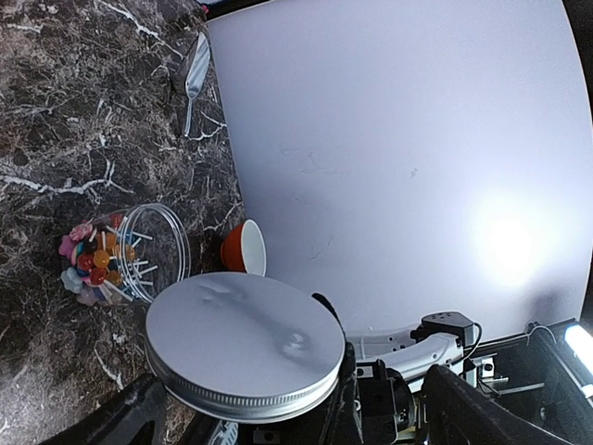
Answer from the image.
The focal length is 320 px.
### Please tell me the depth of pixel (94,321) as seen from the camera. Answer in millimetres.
260

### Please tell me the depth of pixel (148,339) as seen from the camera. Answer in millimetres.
99

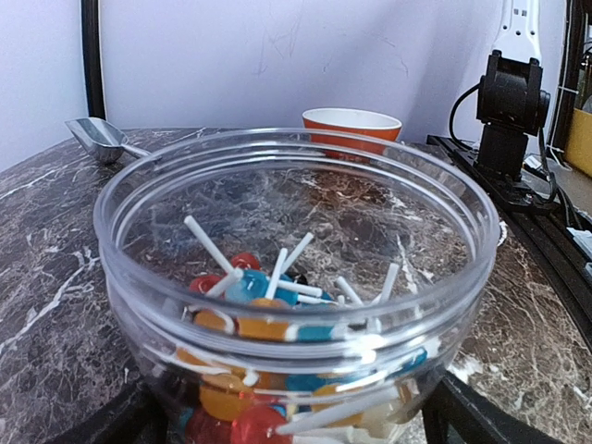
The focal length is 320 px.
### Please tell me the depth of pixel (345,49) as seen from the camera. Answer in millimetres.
501

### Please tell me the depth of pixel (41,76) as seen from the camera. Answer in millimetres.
443

